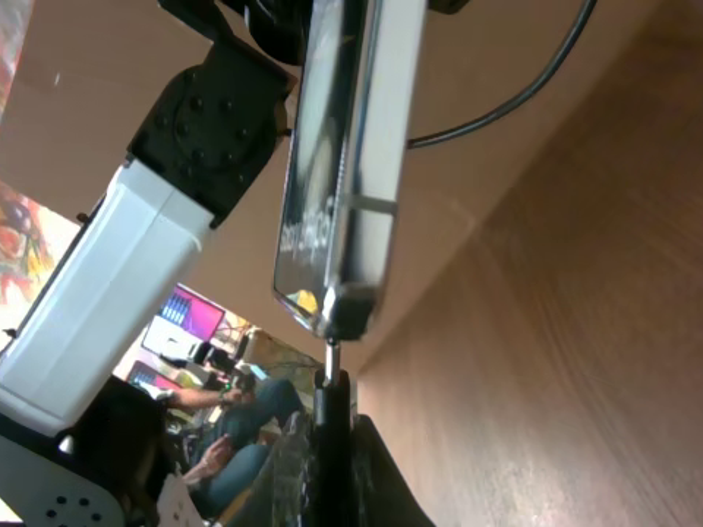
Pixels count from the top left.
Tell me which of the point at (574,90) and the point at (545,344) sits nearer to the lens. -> point at (545,344)
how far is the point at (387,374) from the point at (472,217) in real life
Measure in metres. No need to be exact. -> 0.30
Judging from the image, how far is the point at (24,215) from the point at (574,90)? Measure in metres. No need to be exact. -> 2.31
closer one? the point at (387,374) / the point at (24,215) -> point at (387,374)
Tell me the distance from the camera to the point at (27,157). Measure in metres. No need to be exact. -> 0.74
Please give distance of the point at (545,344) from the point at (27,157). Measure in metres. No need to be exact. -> 0.81
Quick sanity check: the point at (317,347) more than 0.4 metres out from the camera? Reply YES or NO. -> YES
